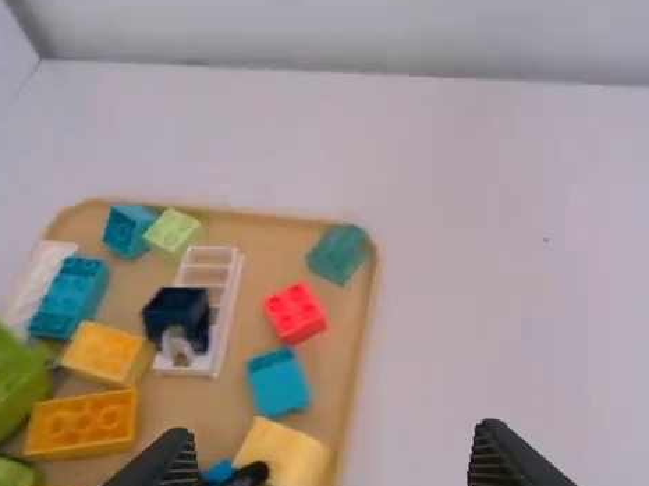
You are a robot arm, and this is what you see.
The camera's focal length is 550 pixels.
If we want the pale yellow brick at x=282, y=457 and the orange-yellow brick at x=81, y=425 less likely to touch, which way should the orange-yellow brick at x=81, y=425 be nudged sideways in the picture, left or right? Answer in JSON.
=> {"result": "left"}
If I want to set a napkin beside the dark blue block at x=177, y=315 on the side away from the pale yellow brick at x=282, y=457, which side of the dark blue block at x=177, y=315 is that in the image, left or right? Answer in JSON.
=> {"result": "left"}
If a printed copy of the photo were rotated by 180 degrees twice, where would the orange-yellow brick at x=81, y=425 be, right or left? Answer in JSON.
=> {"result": "left"}
